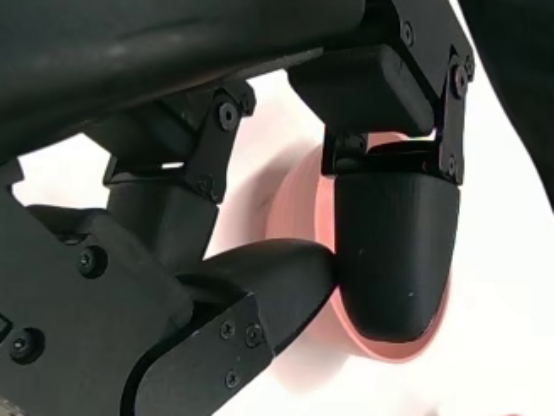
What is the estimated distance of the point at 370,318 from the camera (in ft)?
0.452

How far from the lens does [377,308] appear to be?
13.6cm

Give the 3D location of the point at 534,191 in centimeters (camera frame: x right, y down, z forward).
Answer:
(24.8, -1.5, 62.0)

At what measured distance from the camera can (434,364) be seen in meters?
0.439

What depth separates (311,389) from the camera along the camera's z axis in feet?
1.137

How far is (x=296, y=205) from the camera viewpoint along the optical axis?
0.285m

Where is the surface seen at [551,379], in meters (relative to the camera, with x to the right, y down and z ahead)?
(0.251, 0.158, 0.586)

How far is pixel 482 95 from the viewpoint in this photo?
1.827 feet

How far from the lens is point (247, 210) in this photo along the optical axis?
1.091ft

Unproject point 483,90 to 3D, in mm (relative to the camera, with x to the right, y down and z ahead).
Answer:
(179, -102, 562)

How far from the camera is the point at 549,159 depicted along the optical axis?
90.5 cm

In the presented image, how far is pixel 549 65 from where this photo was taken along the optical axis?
0.831 m
